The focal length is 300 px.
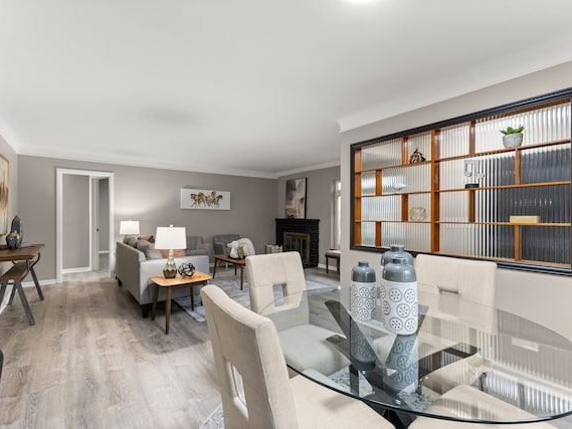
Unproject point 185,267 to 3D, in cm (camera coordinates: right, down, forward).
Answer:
(-116, 61, 343)

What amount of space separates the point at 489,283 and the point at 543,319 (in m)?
0.65

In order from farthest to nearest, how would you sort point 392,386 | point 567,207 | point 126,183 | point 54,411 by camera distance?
point 126,183
point 567,207
point 54,411
point 392,386

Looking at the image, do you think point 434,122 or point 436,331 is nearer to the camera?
point 436,331

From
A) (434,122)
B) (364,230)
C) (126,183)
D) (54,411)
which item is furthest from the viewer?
(126,183)

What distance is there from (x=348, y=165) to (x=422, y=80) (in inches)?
49.3

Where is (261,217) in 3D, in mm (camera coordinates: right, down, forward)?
(-643, 78, 7892)

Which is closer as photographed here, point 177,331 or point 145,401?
point 145,401

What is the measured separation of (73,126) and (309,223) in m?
4.78

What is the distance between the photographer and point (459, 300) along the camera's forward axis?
2014mm

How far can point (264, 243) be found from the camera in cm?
791

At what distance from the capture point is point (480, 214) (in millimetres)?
2605

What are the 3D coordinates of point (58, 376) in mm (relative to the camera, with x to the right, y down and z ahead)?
(-1689, 1202, 2189)

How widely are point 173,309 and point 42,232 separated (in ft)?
10.0

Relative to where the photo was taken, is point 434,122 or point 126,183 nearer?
point 434,122

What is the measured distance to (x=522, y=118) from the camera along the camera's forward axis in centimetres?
236

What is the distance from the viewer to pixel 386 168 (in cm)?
332

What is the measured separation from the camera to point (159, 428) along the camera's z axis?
1.69 meters

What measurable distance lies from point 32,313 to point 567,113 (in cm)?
551

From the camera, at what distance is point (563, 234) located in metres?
2.16

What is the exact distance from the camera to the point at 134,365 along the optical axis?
2.38 m

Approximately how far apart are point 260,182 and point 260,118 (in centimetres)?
434

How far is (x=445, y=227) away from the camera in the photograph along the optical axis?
283cm
